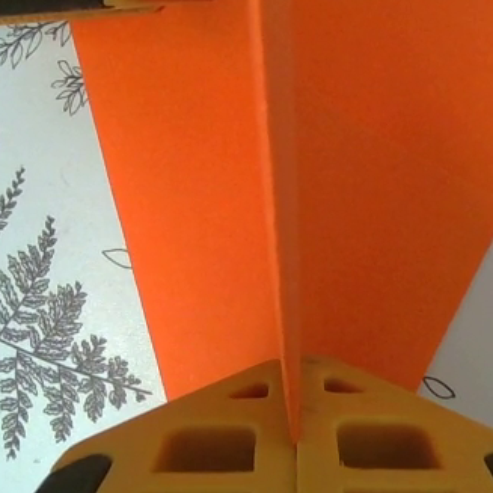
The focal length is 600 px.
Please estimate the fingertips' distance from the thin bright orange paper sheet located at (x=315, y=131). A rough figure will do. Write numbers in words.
Four centimetres.

